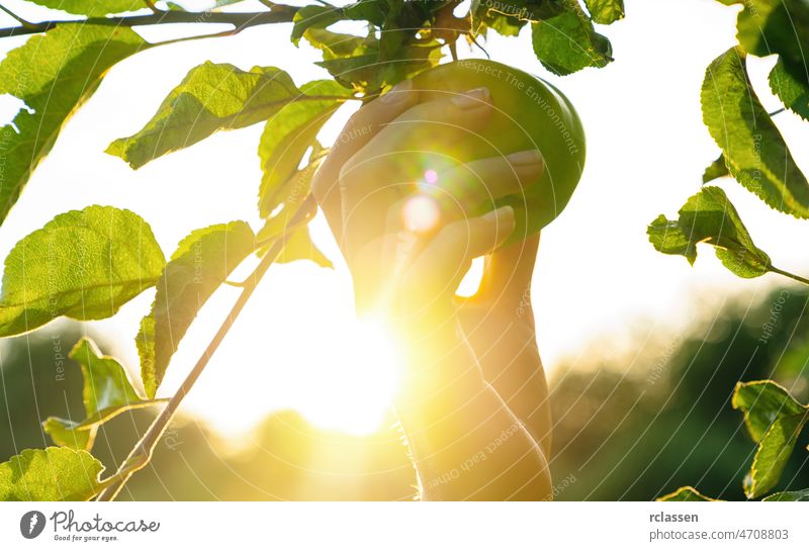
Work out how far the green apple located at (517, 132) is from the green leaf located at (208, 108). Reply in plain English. Straight-line distance, the green apple located at (517, 132) to the green leaf located at (208, 108): 12.4 cm.
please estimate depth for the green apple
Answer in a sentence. The distance between the lens and the green apple is 50.0 cm.
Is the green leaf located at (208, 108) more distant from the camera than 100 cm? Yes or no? no
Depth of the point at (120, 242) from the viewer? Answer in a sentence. The distance between the lens and the point at (120, 242) is 52.6 cm.
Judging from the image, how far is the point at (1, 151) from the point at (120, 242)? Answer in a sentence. Between the point at (1, 151) and the point at (120, 242), the distance is 6.5 cm.
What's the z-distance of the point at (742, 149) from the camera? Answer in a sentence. The point at (742, 149) is at a depth of 50.2 cm.
